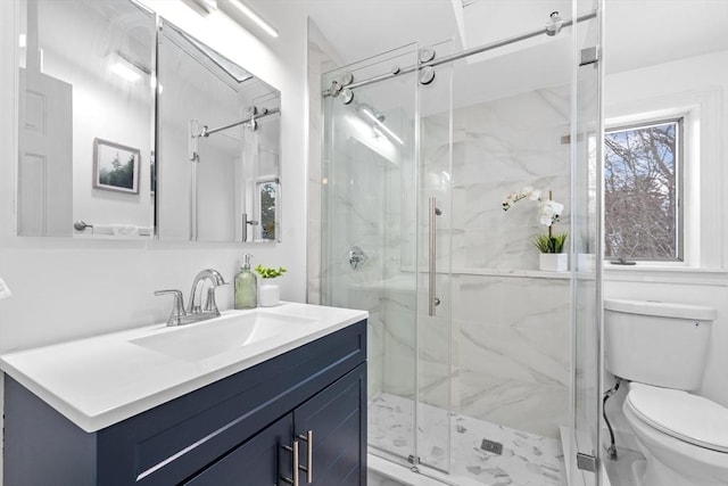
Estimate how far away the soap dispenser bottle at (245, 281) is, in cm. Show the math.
Opposite edges: (246, 254), (245, 309)
Real size ≈ 21.5 cm
Apparent size = √((246 - 245)² + (309 - 254)²) = 55 px
Focal length ≈ 320 px
Depth = focal length × real size / apparent size = 320 × 21.5 / 55 = 125.1 cm
